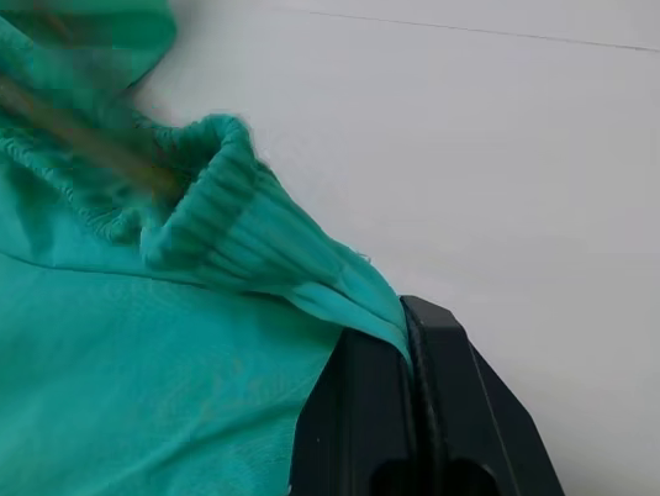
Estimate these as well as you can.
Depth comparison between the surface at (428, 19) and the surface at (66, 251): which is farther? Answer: the surface at (428, 19)
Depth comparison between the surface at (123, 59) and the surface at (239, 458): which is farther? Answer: the surface at (123, 59)
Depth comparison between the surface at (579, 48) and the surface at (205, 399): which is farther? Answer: the surface at (579, 48)
